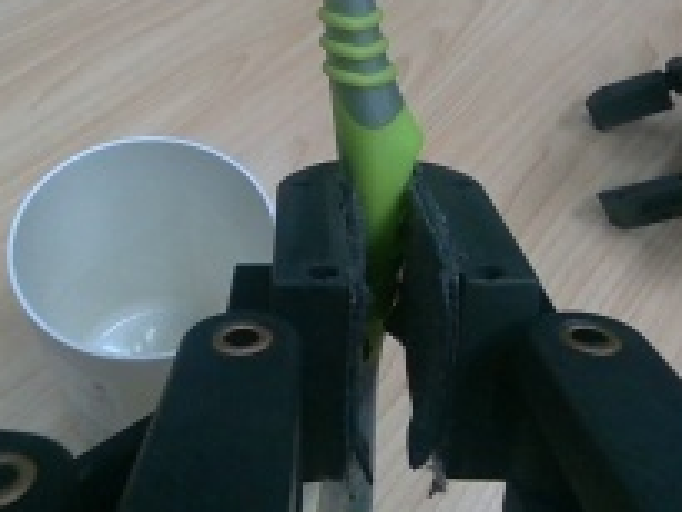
How do pixel 191,390 and the toothbrush @ 367,131 compare, which is closer to the camera?
Pixel 191,390, I think.
Does the gap between the lens and pixel 454,134 exceed 65 centimeters? Return a boolean.
false
the depth at pixel 194,277?
It's about 26.9 centimeters away.
What's the depth of pixel 94,310 in this frame?
I'd say 26.6 centimeters.
Which is nearest the camera out of pixel 114,330 and pixel 48,211?
That would be pixel 48,211.
What's the length of the vector from pixel 454,134 to the toothbrush @ 367,131?
Just about 29.3 centimeters.
Can you tell if pixel 623,154 is more than 70 centimeters away from the camera? Return a boolean.
false
